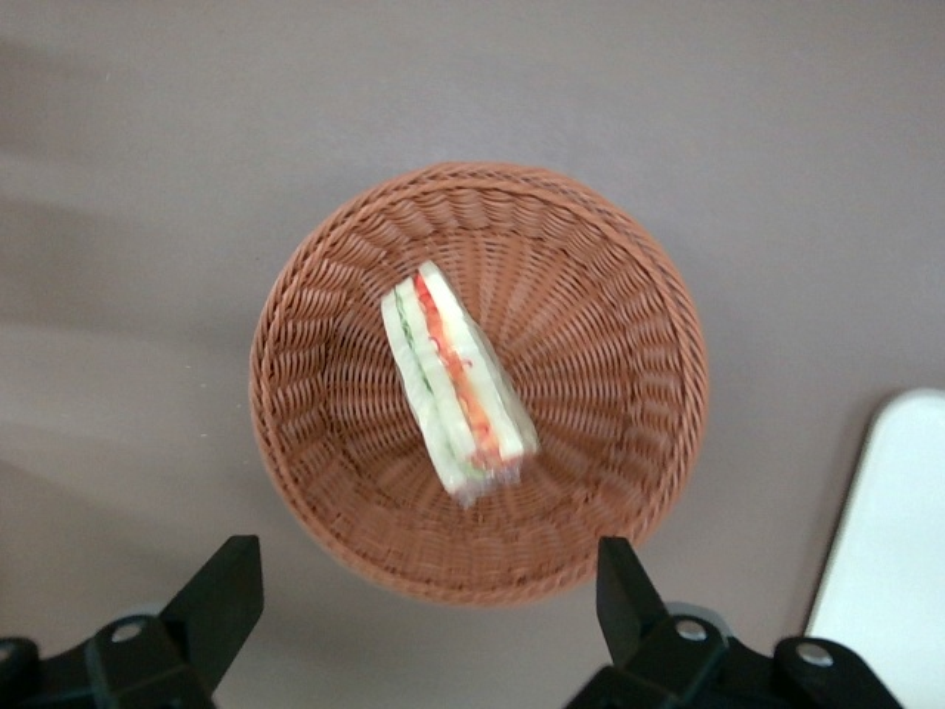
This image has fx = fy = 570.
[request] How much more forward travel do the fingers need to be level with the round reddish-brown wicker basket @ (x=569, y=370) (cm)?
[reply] 24.1 cm in the pointing direction.
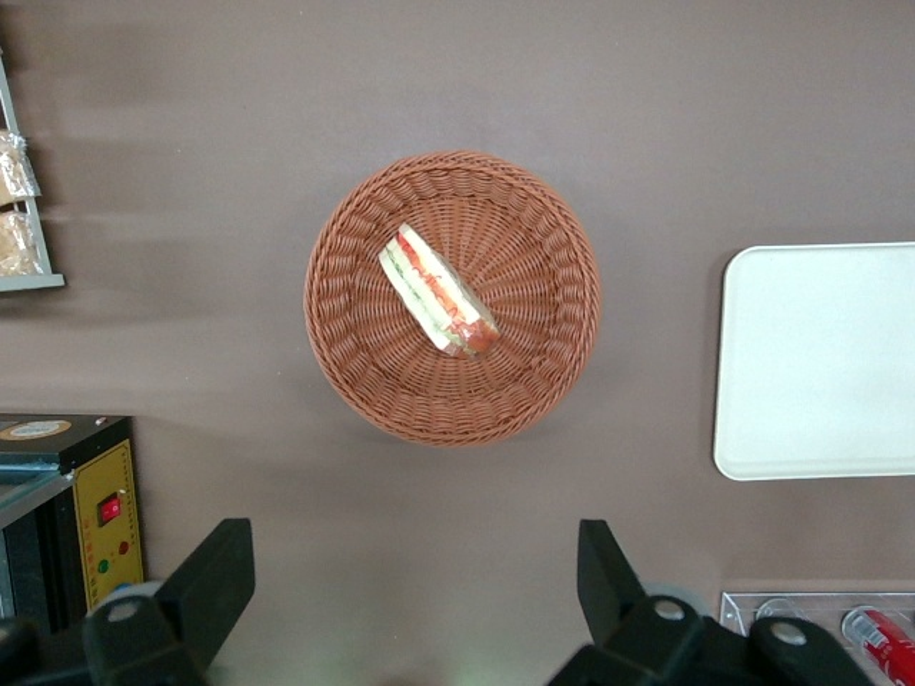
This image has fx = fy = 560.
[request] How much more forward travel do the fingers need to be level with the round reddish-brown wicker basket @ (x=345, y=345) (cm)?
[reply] 42.3 cm in the pointing direction.
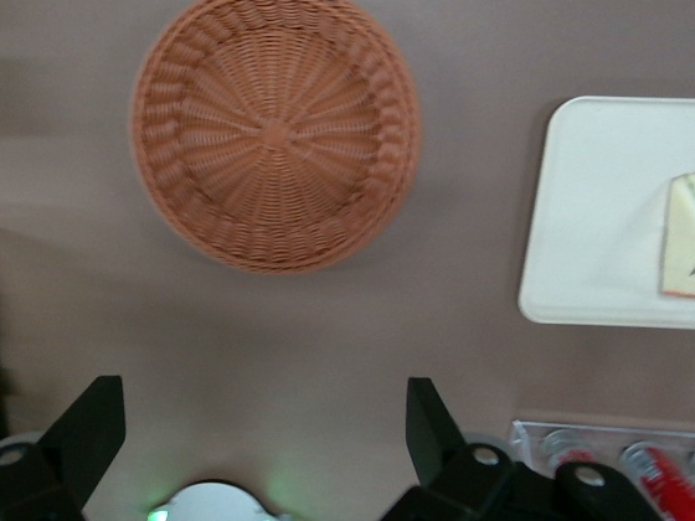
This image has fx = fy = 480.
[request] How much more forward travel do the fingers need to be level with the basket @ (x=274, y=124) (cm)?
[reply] 37.9 cm in the pointing direction.
